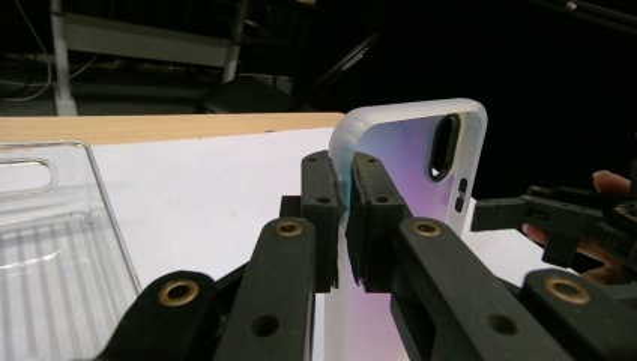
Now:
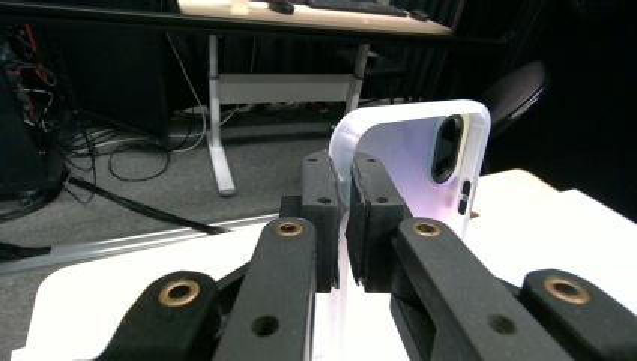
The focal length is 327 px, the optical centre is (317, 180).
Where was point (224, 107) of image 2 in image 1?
[77, 56]
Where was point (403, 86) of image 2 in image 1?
[288, 64]
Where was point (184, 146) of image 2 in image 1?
[19, 95]
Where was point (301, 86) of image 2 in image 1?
[172, 43]
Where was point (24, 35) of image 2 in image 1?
out of view
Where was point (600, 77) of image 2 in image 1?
[428, 59]
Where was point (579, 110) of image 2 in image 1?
[414, 86]
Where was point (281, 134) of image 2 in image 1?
[152, 96]
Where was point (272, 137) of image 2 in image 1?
[141, 98]
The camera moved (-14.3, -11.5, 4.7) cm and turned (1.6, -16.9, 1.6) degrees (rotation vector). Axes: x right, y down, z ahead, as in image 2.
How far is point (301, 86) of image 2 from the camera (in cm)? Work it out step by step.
Same point in image 1: (172, 43)
Lens distortion: small
Corrected for the turn = (172, 43) rotated by (-1.6, 16.9, -1.6) degrees = (274, 67)
Parallax in x = 274 − 301 = -27 px
Pixels from centre = 274 − 317 = -43 px
Depth = (focal length × move right − pixels from centre × move ahead) ÷ parallax = (327 × (-14.3) − (-43) × 4.7) ÷ (-27) = (-4676.1 − (-202.1)) ÷ (-27) = -4474 ÷ (-27) = 165.7 cm
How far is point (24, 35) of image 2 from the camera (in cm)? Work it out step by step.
Same point in image 1: out of view, so can't triangulate
Estimated depth ≈ 127.2 cm
